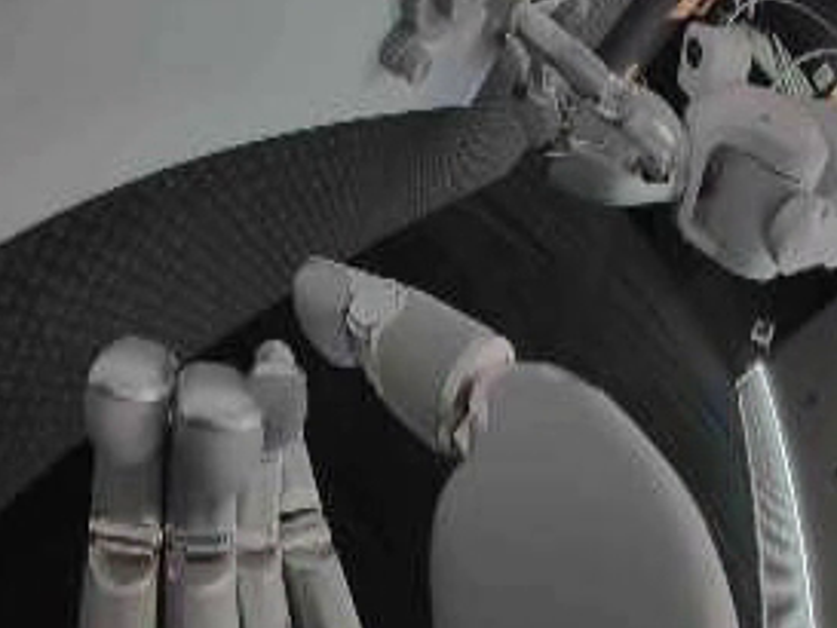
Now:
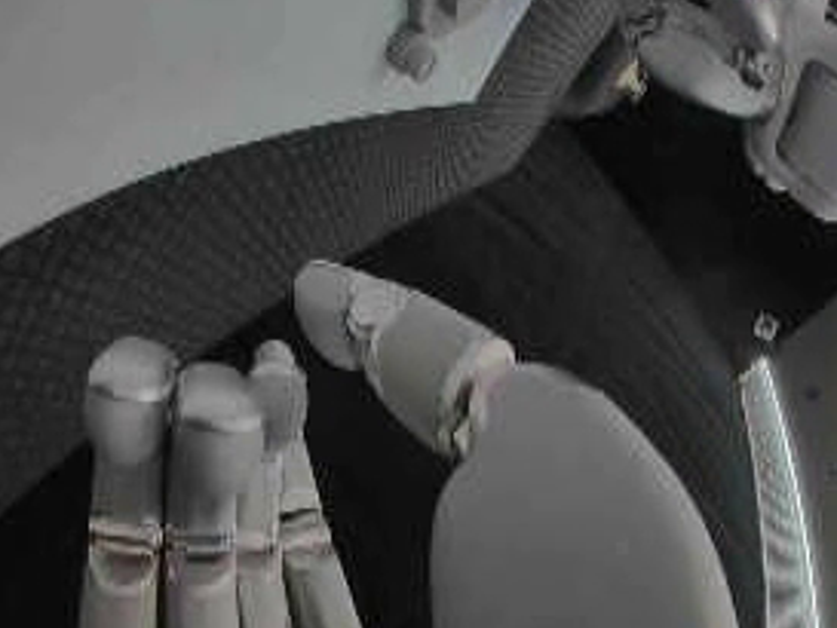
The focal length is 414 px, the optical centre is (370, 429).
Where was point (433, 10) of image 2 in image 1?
[429, 11]
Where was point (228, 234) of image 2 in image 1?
[222, 236]
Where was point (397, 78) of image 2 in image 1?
[392, 80]
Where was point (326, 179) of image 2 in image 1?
[321, 180]
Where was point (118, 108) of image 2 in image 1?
[110, 110]
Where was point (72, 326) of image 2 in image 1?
[65, 327]
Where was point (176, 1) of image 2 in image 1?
[168, 2]
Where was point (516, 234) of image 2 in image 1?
[514, 236]
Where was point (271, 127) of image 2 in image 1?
[265, 128]
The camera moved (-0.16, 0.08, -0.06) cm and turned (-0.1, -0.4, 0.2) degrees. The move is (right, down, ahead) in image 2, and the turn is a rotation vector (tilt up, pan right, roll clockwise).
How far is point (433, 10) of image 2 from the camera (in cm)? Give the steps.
In image 1: (429, 11)
Lens distortion: too large to triangulate
Depth by eye ~ 15.4 cm
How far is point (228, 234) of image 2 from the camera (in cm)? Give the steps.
In image 1: (222, 236)
Lens distortion: too large to triangulate
Depth by eye ~ 19.1 cm
